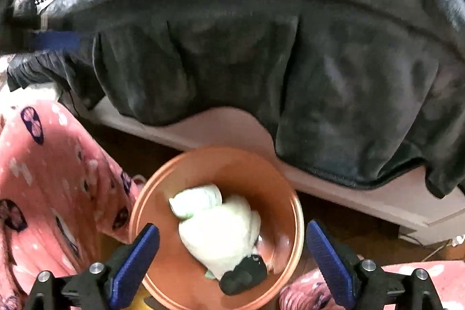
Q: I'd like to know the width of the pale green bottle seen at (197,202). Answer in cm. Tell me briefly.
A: Roughly 4.2cm.
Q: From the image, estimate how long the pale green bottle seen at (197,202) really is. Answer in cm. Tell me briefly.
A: Looks like 8.9cm.
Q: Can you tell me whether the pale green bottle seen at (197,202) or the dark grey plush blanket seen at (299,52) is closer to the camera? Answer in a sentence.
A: The dark grey plush blanket is closer.
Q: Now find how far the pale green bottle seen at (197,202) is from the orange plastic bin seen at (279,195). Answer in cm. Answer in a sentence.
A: My estimate is 13.7cm.
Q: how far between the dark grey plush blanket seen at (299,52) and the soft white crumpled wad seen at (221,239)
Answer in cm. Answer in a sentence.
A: My estimate is 27.7cm.
